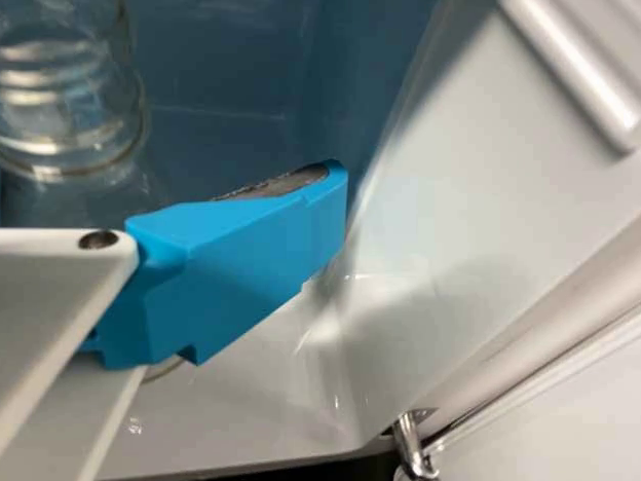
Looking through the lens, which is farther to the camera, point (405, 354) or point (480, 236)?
point (405, 354)

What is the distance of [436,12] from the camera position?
4.81 inches

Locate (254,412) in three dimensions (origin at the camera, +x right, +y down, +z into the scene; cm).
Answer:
(-2.7, 7.1, 18.5)

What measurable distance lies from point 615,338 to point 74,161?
0.398 ft

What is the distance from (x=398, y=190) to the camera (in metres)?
0.147

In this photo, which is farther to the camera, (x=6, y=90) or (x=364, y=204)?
(x=364, y=204)

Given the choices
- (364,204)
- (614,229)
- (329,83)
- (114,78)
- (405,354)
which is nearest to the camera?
(614,229)

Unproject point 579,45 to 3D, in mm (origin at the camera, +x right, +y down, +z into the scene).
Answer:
(44, -33, 78)

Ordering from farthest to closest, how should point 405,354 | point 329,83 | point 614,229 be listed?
1. point 329,83
2. point 405,354
3. point 614,229

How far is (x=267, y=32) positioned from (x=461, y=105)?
0.175 m

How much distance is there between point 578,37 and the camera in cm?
7.8

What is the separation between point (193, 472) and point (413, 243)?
122 mm

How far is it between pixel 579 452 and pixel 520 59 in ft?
0.298

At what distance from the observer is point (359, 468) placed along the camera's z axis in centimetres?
20.5

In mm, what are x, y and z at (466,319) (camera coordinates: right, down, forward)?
(37, 20, 115)

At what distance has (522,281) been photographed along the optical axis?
95 millimetres

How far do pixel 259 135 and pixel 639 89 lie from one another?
238mm

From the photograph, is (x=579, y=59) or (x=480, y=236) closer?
(x=579, y=59)

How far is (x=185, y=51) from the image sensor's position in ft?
0.839

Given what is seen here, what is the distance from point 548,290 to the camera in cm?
8.9

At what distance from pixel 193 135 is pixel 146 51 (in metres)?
0.051

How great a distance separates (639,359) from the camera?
0.088 m

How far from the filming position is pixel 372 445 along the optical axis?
0.189m
